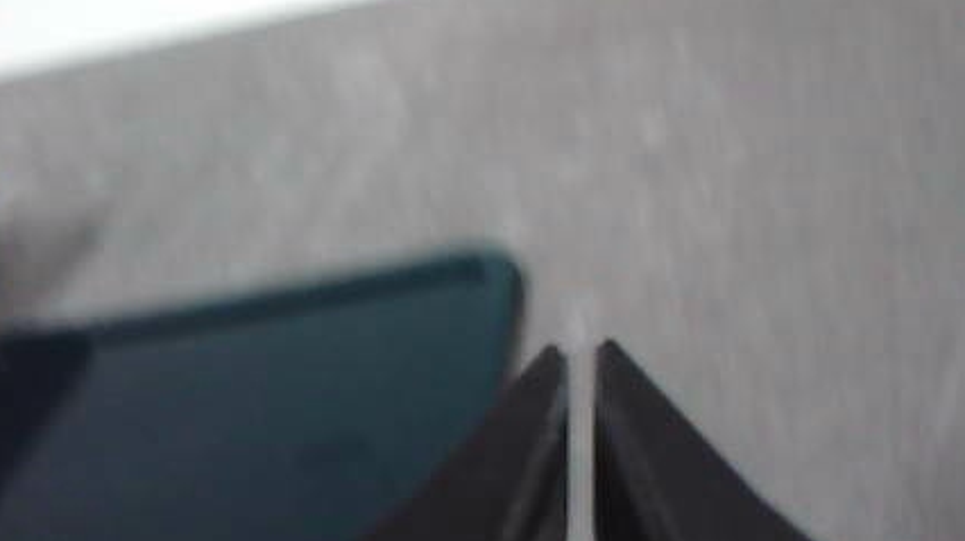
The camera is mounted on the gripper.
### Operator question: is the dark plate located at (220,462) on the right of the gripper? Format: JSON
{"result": false}

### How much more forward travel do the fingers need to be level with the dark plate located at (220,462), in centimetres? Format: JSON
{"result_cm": 18.9}

